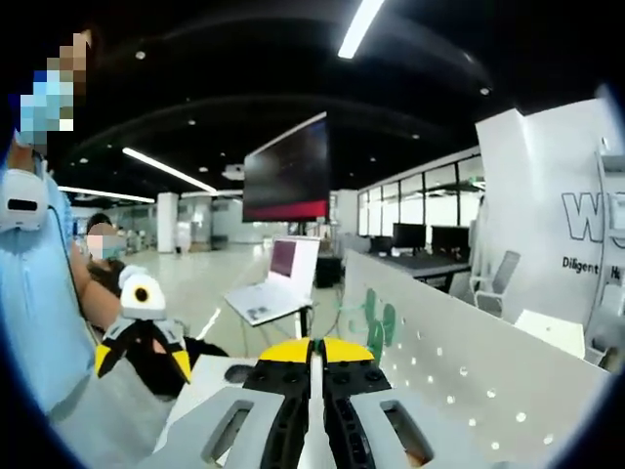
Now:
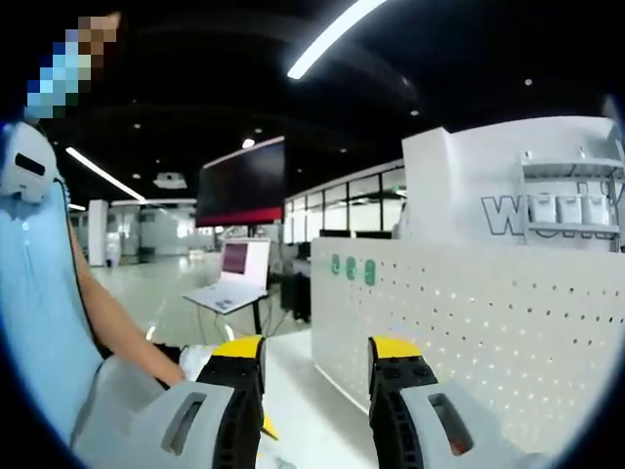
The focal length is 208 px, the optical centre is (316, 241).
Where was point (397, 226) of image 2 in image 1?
[475, 222]
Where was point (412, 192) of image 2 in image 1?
[489, 185]
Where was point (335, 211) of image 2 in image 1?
[411, 203]
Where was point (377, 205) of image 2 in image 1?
[454, 198]
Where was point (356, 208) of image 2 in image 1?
[433, 200]
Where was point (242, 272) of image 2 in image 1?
[289, 274]
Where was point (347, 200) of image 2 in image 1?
[423, 191]
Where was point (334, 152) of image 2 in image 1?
[407, 139]
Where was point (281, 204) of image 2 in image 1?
[327, 200]
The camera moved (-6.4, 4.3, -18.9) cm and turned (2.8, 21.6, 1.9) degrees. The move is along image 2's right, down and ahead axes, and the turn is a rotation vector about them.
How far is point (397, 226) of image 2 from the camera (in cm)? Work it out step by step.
Match in image 1: (475, 222)
Lens distortion: too large to triangulate
Depth ≈ 266.0 cm
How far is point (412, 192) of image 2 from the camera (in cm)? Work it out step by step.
Match in image 1: (489, 185)
Lens distortion: too large to triangulate
Depth ≈ 259.4 cm
